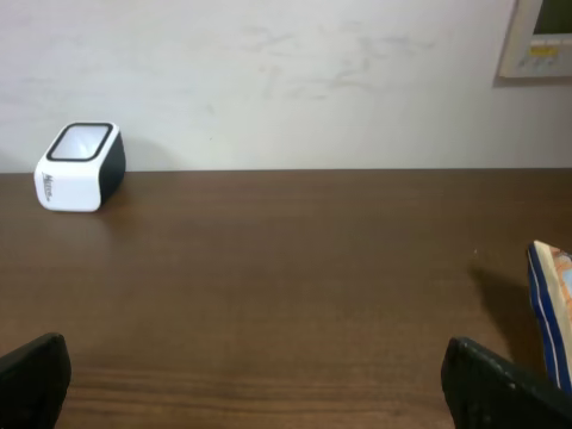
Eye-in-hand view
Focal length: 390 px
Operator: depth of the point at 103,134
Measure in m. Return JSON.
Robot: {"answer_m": 0.545}
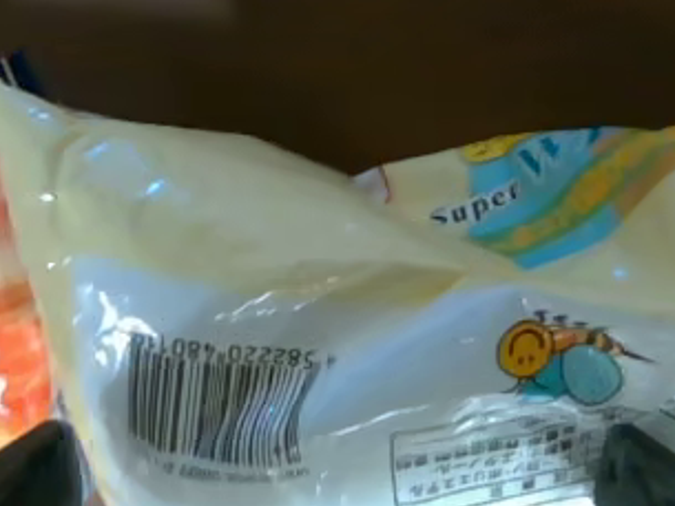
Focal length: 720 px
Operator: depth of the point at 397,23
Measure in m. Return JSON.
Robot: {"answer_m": 0.110}
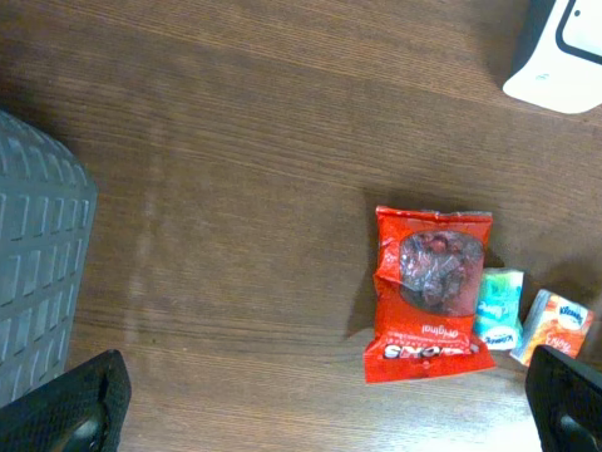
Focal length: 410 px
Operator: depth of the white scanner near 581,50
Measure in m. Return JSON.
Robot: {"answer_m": 0.319}
